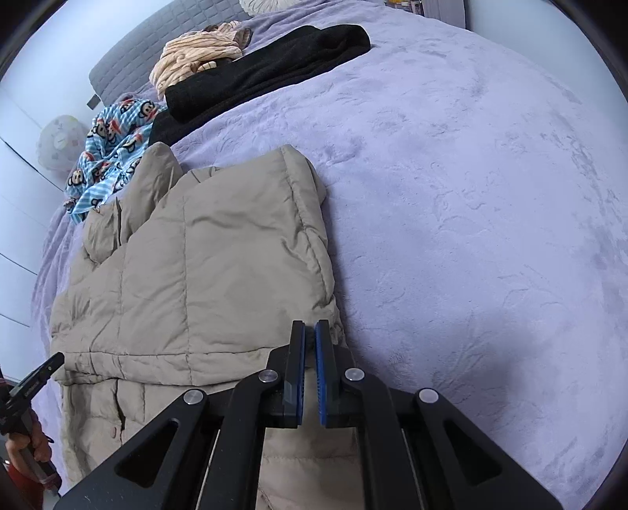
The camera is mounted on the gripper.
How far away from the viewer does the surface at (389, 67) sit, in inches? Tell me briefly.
Looks like 10.6 inches.

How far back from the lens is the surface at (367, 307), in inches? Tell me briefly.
About 5.9 inches.

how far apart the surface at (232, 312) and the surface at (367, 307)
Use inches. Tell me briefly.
About 3.3 inches.

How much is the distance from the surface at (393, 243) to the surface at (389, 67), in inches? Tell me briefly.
Straight line: 12.9 inches.

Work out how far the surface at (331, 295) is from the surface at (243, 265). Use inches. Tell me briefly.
roughly 2.2 inches

